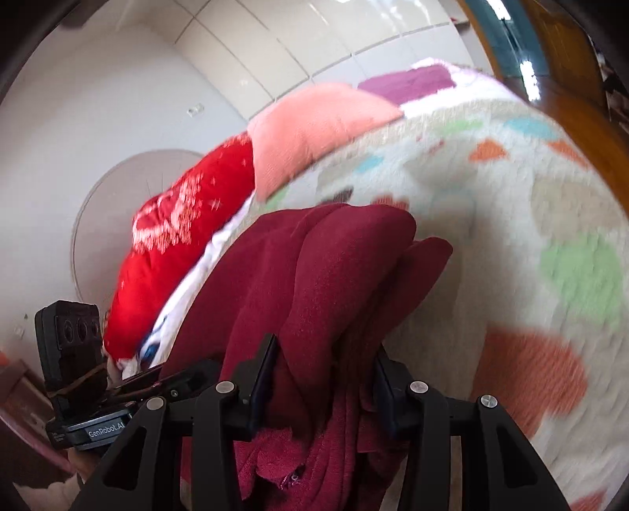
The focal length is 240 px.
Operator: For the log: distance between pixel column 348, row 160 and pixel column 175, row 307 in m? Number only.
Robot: 0.556
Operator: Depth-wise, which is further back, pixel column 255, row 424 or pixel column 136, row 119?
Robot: pixel column 136, row 119
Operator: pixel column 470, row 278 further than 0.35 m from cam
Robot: No.
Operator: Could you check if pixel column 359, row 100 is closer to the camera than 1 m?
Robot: Yes.
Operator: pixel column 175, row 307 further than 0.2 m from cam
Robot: Yes.
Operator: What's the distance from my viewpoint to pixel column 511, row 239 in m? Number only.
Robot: 0.162
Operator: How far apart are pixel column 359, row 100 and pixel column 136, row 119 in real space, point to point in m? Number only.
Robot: 1.789
